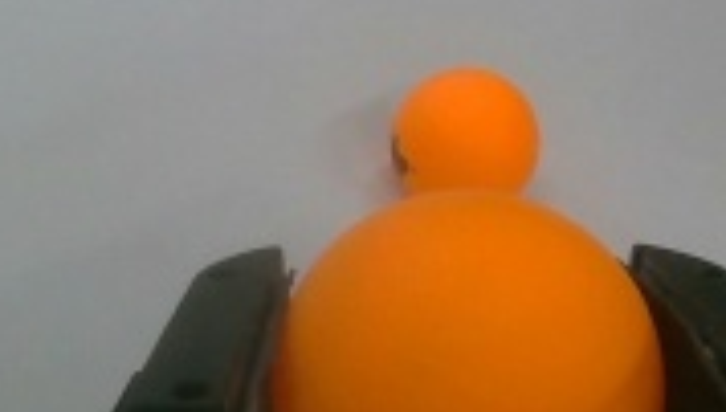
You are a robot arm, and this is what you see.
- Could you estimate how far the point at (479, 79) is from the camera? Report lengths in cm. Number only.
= 23.1
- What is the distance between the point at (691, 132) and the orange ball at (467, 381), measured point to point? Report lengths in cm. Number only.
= 26.0
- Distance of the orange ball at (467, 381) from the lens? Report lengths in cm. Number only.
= 6.5
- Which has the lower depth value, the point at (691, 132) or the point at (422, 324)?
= point at (422, 324)
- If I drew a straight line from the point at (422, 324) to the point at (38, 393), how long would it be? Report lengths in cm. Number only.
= 15.0
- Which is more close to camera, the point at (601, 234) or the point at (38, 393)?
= point at (38, 393)
